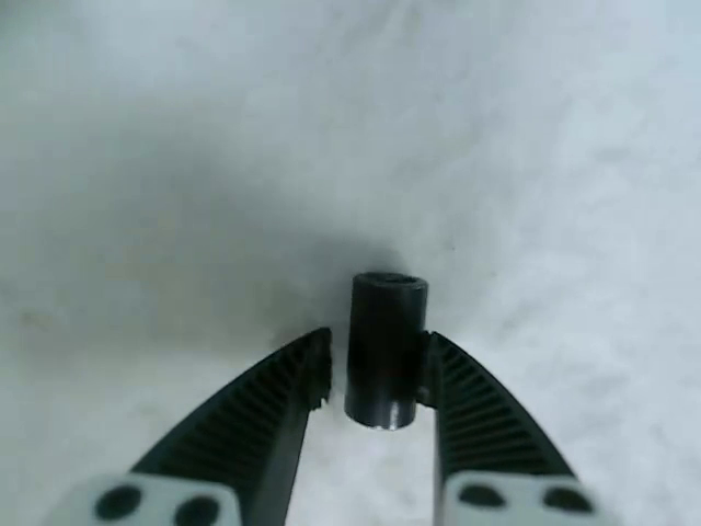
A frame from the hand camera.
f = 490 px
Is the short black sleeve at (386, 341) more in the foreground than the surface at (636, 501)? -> yes
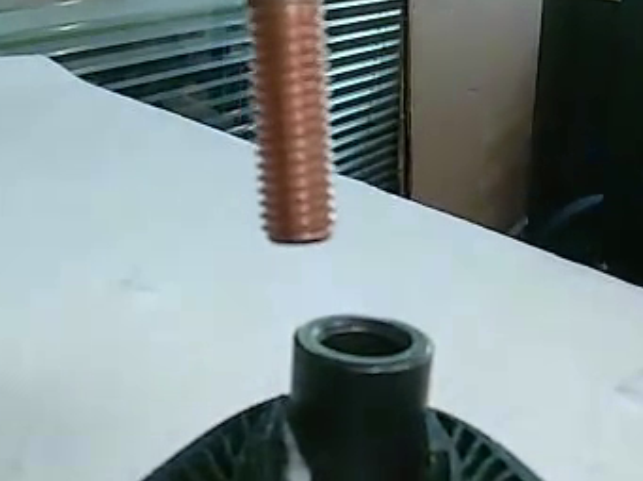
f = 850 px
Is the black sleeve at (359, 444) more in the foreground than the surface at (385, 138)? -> yes
